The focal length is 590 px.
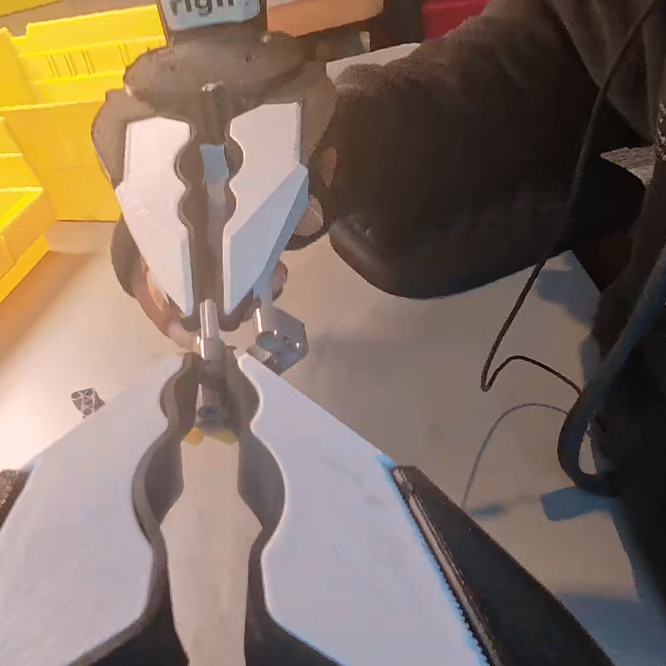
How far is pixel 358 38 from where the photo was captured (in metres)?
0.74

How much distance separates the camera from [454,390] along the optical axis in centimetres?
31.0

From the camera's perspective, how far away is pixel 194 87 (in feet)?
0.76

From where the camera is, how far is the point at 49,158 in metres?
0.45

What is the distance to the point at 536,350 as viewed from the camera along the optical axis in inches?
12.86

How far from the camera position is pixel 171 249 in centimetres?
17.2

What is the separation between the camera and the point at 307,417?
0.356 feet
